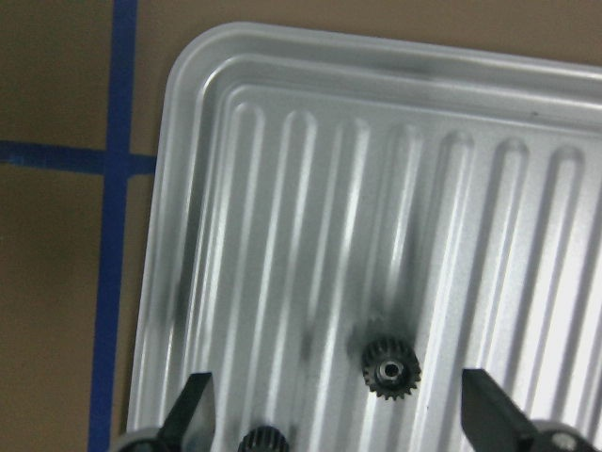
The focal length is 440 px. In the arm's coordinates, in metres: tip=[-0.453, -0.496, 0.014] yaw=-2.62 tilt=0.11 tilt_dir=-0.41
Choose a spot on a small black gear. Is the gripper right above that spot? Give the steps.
Small black gear: at (389, 362)
Spot straight below the gripper: (335, 367)
Gap right in the picture ≈ 0.020 m
Gap up in the picture ≈ 0.006 m
Picture right, in the arm's axes = (cos(yaw), sin(yaw)) = (cos(-2.62), sin(-2.62)) = (-0.867, -0.498)
Picture up, in the arm's axes = (-sin(yaw), cos(yaw)) = (0.498, -0.867)
Move = gap right * picture right + gap up * picture up = 0.020 * (-0.867, -0.498) + 0.006 * (0.498, -0.867) = (-0.014, -0.015) m
New position = tip + move = (-0.453, -0.496) + (-0.014, -0.015) = (-0.467, -0.511) m
Distance to move = sqrt((-0.014)^2 + (-0.015)^2) = 0.021 m
Lined up (within 0.02 m)? 0.021 >= 0.02, so no
